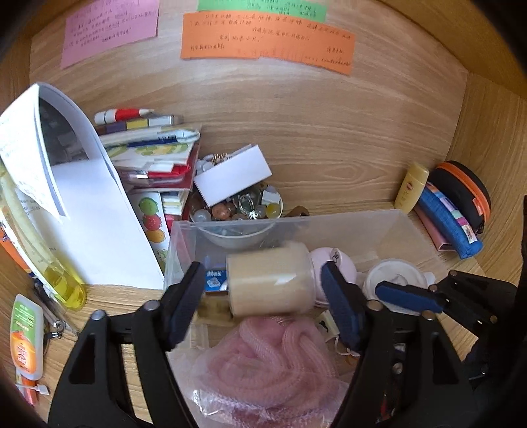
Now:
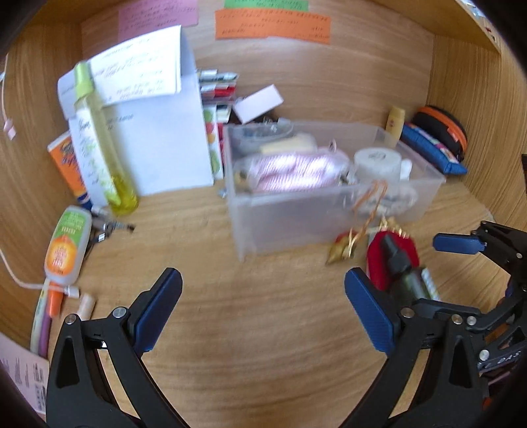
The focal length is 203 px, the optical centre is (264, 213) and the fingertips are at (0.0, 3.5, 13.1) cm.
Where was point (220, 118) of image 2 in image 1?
[170, 208]
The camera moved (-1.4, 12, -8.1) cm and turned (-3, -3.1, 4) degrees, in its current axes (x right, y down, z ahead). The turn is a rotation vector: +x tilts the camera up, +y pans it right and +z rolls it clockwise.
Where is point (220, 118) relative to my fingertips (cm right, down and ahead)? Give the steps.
Match in image 1: (170, 208)
Lens distortion: too large to triangulate
Depth ≈ 24.4 cm
Right of the camera ≈ -5.8 cm
Down from the camera ≈ -12.7 cm
Offset = (right, down, depth) - fingertips = (-5.8, -12.7, 24.4) - (0.0, 3.5, 13.1) = (-5.8, -16.2, 11.3) cm
Is that point where the fingertips would close? no
